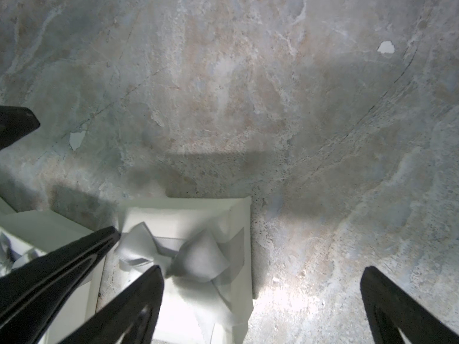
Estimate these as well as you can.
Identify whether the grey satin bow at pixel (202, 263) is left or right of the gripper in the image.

Going by the photo, left.

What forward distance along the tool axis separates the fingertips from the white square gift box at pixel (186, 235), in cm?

That'd be 1.4 cm.

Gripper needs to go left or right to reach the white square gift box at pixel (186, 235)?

For the white square gift box at pixel (186, 235), it's left.

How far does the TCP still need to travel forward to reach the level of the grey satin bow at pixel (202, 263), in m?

0.006 m in the pointing direction.

